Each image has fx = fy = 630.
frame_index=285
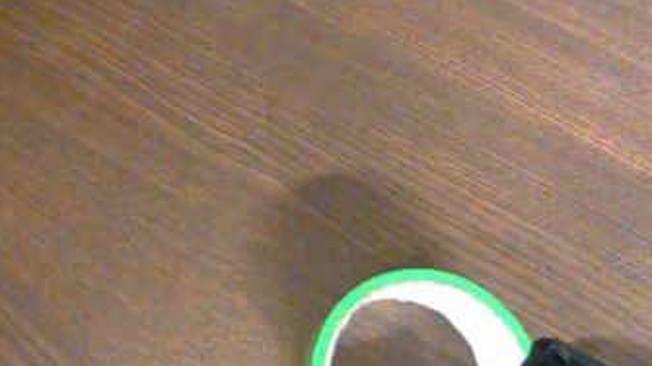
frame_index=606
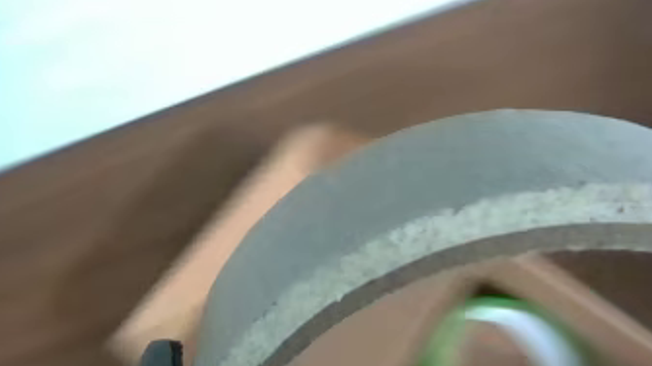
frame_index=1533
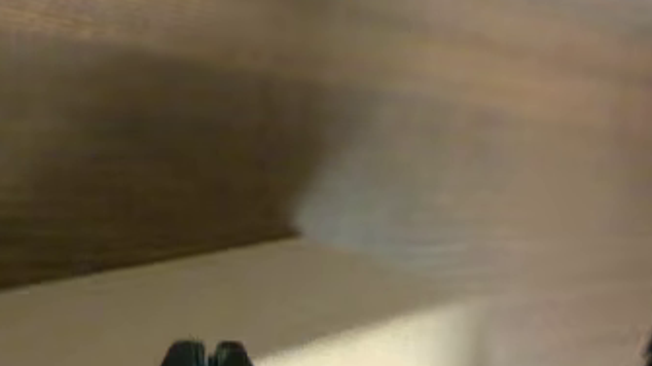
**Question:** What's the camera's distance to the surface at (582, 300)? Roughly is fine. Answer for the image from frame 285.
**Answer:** 0.33m

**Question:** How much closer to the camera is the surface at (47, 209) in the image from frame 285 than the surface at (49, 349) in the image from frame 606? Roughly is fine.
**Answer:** 0.13m

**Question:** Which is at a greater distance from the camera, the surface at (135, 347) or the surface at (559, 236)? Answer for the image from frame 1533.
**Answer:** the surface at (559, 236)

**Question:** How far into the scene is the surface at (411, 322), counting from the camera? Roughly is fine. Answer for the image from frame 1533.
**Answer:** 0.23m

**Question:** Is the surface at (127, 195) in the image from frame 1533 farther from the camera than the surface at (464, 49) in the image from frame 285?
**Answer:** no

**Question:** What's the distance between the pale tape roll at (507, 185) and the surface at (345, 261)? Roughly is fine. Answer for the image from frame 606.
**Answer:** 0.02m

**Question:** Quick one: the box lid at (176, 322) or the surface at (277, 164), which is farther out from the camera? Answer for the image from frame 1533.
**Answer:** the surface at (277, 164)

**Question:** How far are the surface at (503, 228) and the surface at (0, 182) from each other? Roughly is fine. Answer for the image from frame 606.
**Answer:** 0.51m

